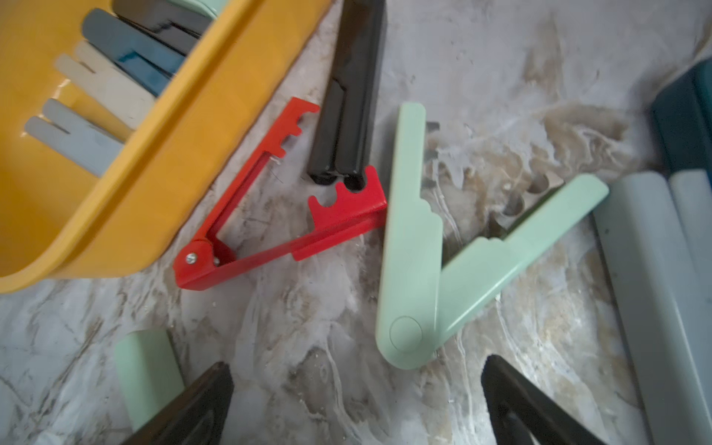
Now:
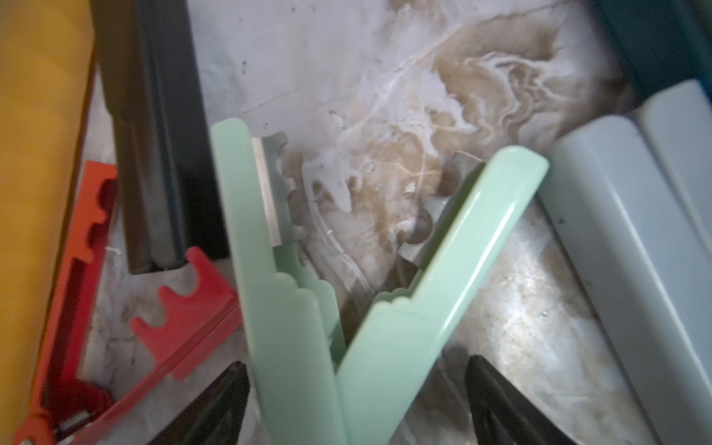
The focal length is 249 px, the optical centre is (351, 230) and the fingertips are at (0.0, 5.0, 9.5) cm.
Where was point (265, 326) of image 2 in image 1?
[405, 227]
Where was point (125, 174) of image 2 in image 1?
[327, 113]
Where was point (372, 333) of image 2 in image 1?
[473, 253]
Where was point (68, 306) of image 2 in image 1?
[245, 181]
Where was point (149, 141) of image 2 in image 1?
[355, 101]
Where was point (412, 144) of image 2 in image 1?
[515, 161]
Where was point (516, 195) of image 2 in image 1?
[584, 202]
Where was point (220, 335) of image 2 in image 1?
[345, 236]
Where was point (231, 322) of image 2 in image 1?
[358, 229]
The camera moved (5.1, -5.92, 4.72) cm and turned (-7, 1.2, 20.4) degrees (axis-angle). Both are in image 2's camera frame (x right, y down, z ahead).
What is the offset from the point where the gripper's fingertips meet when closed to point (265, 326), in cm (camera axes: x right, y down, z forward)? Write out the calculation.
Same point in image 1: (405, 227)
Lens distortion: small
Corrected for the turn = (405, 227) rotated by (7, -1.2, -20.4) degrees = (390, 179)
Disparity in y = 179 - 326 = -147 px
Pixels from centre = 179 - 230 = -51 px
Depth = (focal length · move down - pixels from centre · move ahead) / disparity = (249 · (-5.92) - (-51) · 4.72) / (-147) = (-1474.08 - (-240.72)) / (-147) = -1233.36 / (-147) = 8.4 cm
Right of the camera ≈ -2.9 cm
Down from the camera ≈ 3.0 cm
From the fingertips = (right, down, depth) - fingertips = (-2.9, 3.0, 8.4) - (0.0, 5.0, 9.5) = (-2.9, -2.0, -1.1) cm
If I closed now, would that point be between the fingertips? no
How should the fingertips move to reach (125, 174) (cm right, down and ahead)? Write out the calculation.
Same point in image 1: (327, 113)
Lens distortion: small
Corrected for the turn = (327, 113) rotated by (7, -1.2, -20.4) degrees = (272, 92)
Disparity in x = 272 - 125 = 147 px
Pixels from centre = 272 - 351 = -79 px
Depth = (focal length · move right - pixels from centre · move ahead) / disparity = (249 · 5.1 - (-79) · 4.72) / 147 = (1269.9 - (-372.88)) / 147 = 1642.78 / 147 = 11.2 cm
Right of the camera = (x - centre x) · depth / focal length = (125 - 351) · 11.2 / 249 = -10.2 cm
Down from the camera = (y - centre y) · depth / focal length = (174 - 230) · 11.2 / 249 = -2.5 cm
From the fingertips = (right, down, depth) - fingertips = (-10.2, -2.5, 11.2) - (0.0, 5.0, 9.5) = (-10.2, -7.5, 1.7) cm
If I closed now, would that point be between the fingertips? no
